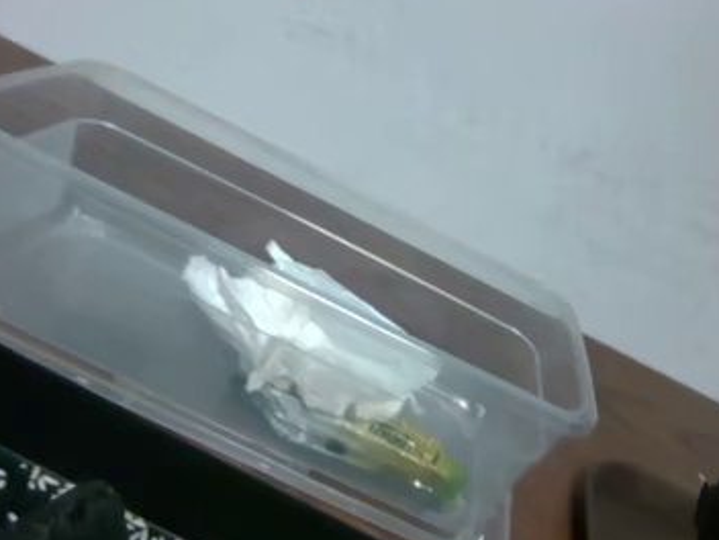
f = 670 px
nearer item, point (382, 489) vs point (137, 125): point (382, 489)
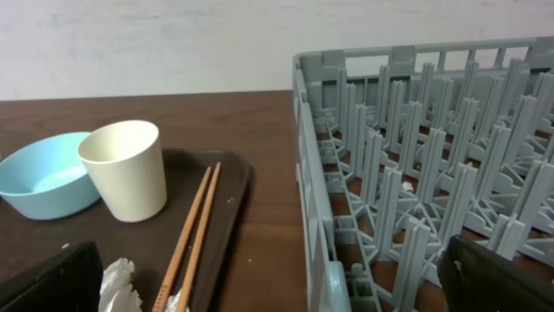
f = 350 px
nearer item, point (294, 43) vs point (241, 165): point (241, 165)
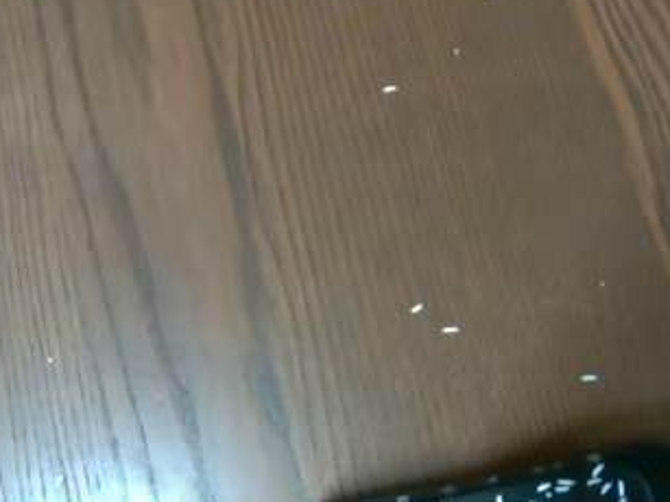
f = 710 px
nearer item, point (400, 444) vs point (77, 121): point (400, 444)
